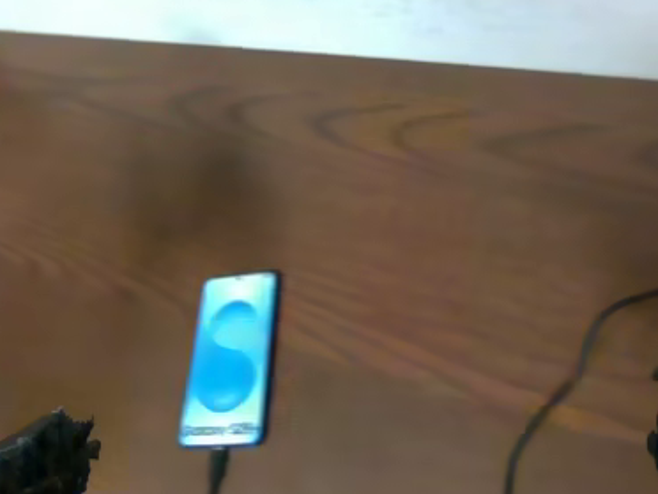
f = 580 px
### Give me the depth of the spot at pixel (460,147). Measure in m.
approx. 0.563 m

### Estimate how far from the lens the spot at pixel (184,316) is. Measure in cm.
approx. 55.2 cm

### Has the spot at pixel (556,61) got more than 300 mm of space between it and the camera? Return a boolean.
true

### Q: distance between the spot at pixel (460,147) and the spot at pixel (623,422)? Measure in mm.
approx. 287 mm

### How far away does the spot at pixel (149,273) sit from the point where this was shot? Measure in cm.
approx. 59.1 cm

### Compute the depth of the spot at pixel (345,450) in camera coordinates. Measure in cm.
approx. 44.7 cm

